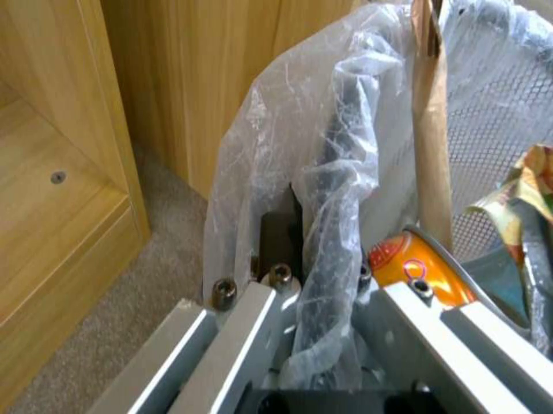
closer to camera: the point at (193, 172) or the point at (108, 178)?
The point at (108, 178).
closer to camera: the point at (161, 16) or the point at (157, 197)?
The point at (161, 16).
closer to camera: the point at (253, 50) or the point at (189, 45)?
The point at (253, 50).
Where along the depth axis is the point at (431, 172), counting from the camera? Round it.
About 15 centimeters.
